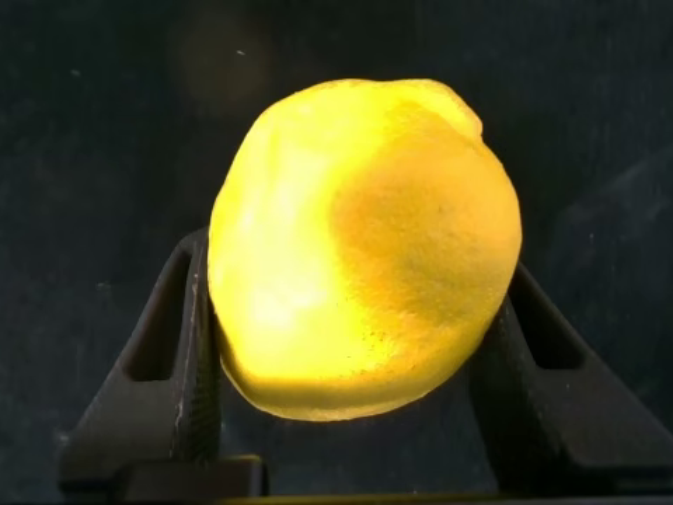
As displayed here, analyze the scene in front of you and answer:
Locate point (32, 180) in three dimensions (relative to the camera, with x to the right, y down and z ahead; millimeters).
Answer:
(-74, -18, 104)

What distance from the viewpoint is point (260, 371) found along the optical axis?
0.254 feet

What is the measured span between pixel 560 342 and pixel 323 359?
0.04 m

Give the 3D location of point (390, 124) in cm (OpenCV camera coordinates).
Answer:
(0.8, -2.0, 7.2)

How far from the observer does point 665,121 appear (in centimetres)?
15.6

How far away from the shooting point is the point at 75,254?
0.11 metres

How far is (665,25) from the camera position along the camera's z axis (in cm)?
15.1

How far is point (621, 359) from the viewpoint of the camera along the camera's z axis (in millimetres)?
165

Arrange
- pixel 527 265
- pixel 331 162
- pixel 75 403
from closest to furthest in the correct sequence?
pixel 331 162, pixel 75 403, pixel 527 265

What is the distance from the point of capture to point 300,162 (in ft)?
0.23

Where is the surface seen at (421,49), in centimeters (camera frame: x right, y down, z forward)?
(2.4, -5.7, 12.9)

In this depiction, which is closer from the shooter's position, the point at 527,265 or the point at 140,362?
the point at 140,362

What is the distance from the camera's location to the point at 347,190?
68mm

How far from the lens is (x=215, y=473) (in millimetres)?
60

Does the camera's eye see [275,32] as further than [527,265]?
No

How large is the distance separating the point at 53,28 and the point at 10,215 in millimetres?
46

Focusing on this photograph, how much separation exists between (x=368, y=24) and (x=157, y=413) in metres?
0.11

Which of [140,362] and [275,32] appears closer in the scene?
[140,362]

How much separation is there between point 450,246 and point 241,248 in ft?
0.11

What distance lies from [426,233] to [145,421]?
51 millimetres

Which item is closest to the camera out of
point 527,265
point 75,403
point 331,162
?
point 331,162

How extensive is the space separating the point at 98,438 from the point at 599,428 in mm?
72

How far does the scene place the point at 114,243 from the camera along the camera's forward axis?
0.11 meters
